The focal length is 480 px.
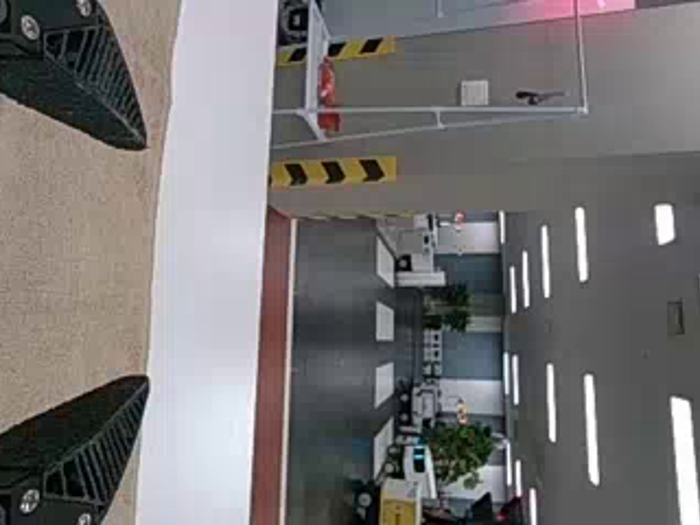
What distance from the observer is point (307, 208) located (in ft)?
9.350

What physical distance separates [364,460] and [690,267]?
3992 mm

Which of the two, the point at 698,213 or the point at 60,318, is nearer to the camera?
the point at 60,318

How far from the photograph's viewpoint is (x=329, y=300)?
14.228 ft

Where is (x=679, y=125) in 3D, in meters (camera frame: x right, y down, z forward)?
(1.350, -0.562, 1.983)

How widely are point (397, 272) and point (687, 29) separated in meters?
7.198

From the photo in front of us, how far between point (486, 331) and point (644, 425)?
9.021 m

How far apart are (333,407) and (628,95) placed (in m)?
3.455

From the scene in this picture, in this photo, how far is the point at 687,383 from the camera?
11.435 feet

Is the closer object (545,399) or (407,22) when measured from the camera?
(407,22)

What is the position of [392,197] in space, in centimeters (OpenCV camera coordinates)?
(23.0, -35.4, 262.1)

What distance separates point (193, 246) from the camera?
472 mm

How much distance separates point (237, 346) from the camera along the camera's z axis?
56.1 centimetres

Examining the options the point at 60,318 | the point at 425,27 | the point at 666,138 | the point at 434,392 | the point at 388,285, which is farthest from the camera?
the point at 434,392

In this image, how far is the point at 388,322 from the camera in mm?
7820

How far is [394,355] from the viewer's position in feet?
27.834

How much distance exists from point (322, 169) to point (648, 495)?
4171 millimetres

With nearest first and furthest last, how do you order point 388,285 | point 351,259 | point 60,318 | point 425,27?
point 60,318 < point 425,27 < point 351,259 < point 388,285

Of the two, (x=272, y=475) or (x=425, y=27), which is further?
(x=272, y=475)

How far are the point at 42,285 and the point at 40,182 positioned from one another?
5.9cm

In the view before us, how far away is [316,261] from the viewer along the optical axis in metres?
3.941

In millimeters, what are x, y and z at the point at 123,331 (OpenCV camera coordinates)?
(-159, 48, 326)

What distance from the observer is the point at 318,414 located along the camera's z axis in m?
3.983
